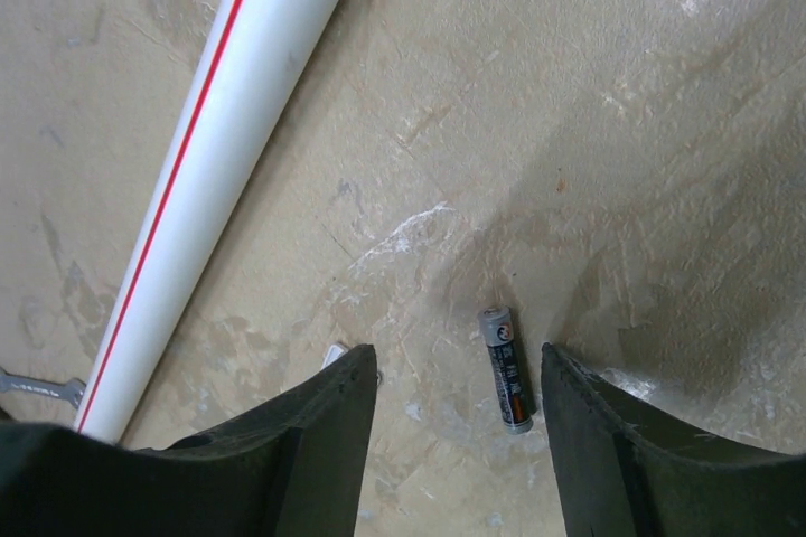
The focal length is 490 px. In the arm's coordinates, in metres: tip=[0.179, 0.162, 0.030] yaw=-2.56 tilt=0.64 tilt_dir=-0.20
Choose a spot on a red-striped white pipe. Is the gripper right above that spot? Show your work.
Red-striped white pipe: at (194, 190)
Going straight down, the gripper lands at: (481, 338)
Error right in the picture ≈ -0.090 m
Error up in the picture ≈ 0.046 m
Picture right, in the arm's axes = (cos(yaw), sin(yaw)) = (cos(-2.56), sin(-2.56)) = (-0.836, -0.549)
Picture up, in the arm's axes = (-sin(yaw), cos(yaw)) = (0.549, -0.836)
Move = error right · picture right + error up · picture up = -0.090 · (-0.836, -0.549) + 0.046 · (0.549, -0.836) = (0.100, 0.011) m
New position = tip + move = (0.179, 0.162) + (0.100, 0.011) = (0.279, 0.173) m
Length of the move = √(0.100² + 0.011²) = 0.101 m
Lined up (within 0.02 m)? 0.101 ≥ 0.02, so no
